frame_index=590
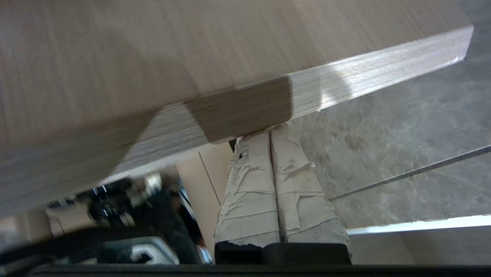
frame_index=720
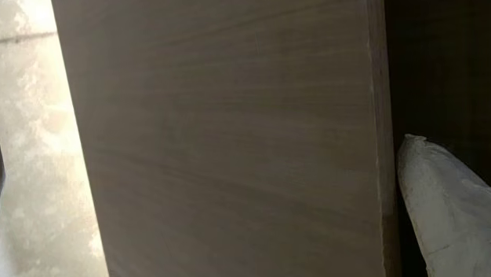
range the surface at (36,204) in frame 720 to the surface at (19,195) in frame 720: 19 mm
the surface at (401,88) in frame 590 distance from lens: 288 mm
